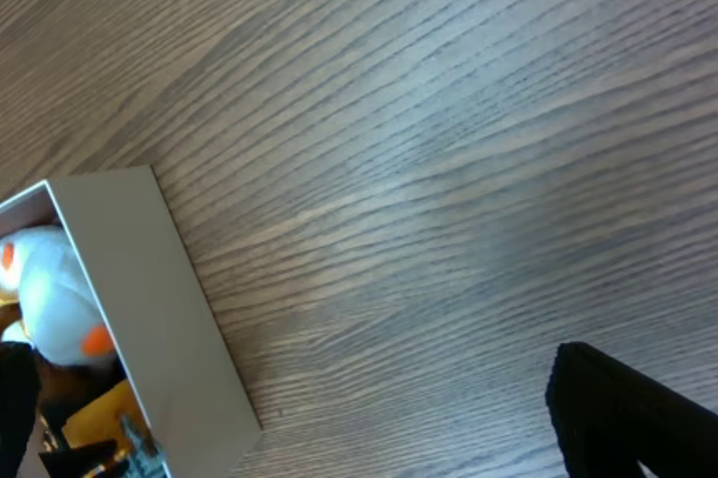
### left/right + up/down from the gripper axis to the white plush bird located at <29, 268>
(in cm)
15.9 to the left, 11.9 down

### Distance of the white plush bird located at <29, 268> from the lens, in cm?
33.3

